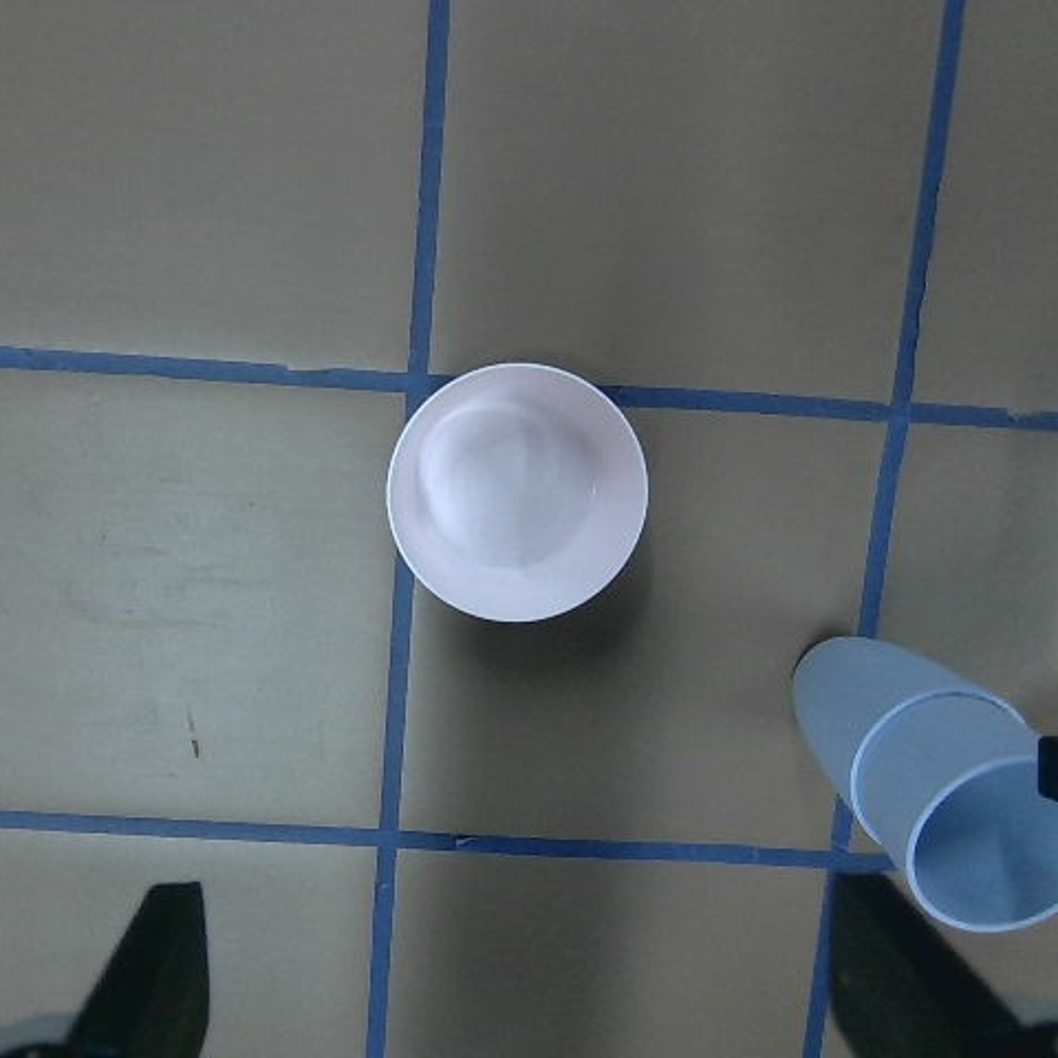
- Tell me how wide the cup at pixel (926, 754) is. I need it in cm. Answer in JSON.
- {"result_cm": 7.2}
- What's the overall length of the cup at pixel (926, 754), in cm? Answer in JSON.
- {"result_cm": 15.0}
